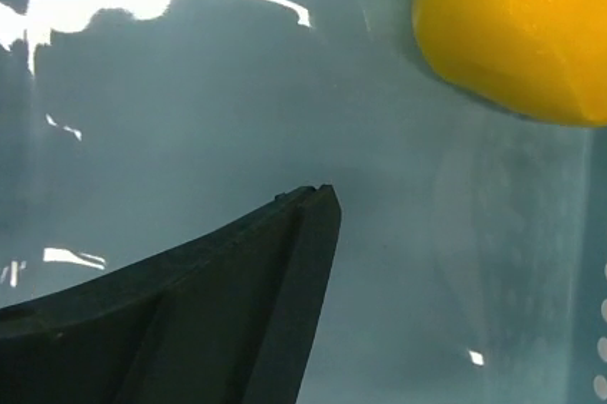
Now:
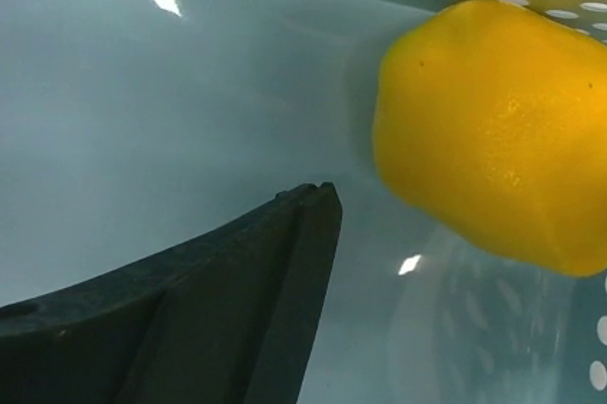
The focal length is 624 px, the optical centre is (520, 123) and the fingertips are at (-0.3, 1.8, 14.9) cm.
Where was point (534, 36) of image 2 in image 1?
out of view
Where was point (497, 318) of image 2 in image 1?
[526, 184]
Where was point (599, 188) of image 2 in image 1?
[605, 41]
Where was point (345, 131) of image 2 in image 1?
[390, 35]
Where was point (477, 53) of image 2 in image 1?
out of view
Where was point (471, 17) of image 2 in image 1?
out of view
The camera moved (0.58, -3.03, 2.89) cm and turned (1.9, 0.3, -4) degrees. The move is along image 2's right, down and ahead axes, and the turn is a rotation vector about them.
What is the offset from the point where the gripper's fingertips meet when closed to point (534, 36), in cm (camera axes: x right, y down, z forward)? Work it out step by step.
Same point in image 1: out of view, so can't triangulate
Estimated depth ≈ 13.8 cm
Right of the camera = (x - centre x) · depth / focal length = (534 - 520) · 13.8 / 624 = 0.3 cm
Down from the camera = (y - centre y) · depth / focal length = (36 - 123) · 13.8 / 624 = -1.9 cm
From the fingertips = (right, down, depth) - fingertips = (0.3, -1.9, 13.8) - (-0.3, 1.8, 14.9) = (0.6, -3.7, -1.1) cm
Between the fingers? no
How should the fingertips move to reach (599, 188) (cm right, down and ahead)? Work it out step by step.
Same point in image 1: (605, 41)
Lens distortion: small
With the camera's turn undone = (605, 41) rotated by (-1.9, -0.3, 4) degrees = (606, 68)
Shift in y = 68 - 188 = -120 px
Pixels from centre = 68 - 123 = -55 px
Depth = (focal length · move down - pixels from centre · move ahead) / shift = (624 · (-3.03) - (-55) · 2.89) / (-120) = (-1890.72 - (-158.95)) / (-120) = -1731.77 / (-120) = 14.4 cm
Right of the camera = (x - centre x) · depth / focal length = (599 - 520) · 14.4 / 624 = 1.8 cm
Down from the camera = (y - centre y) · depth / focal length = (188 - 123) · 14.4 / 624 = 1.5 cm
From the fingertips = (right, down, depth) - fingertips = (1.8, 1.5, 14.4) - (-0.3, 1.8, 14.9) = (2.1, -0.3, -0.5) cm
Between the fingers? maybe
